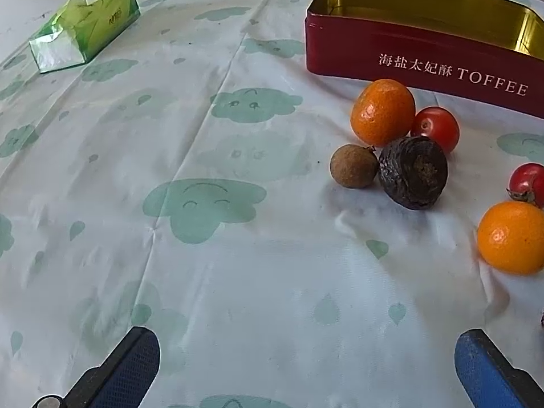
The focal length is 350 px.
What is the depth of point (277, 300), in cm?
15.5
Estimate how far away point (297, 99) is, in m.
0.24
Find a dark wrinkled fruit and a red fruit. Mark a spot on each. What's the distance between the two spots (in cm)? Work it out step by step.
Dark wrinkled fruit: pixel (413, 164), depth ≈ 17.0 cm
Red fruit: pixel (531, 182), depth ≈ 16.7 cm
Gap across the image ≈ 7.2 cm
Depth gap = 17.0 − 16.7 = 0.3 cm
Total distance = √(gap across the image² + depth gap²) = √(7.2² + 0.3²) = 7.2 cm
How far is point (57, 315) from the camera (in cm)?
14.8
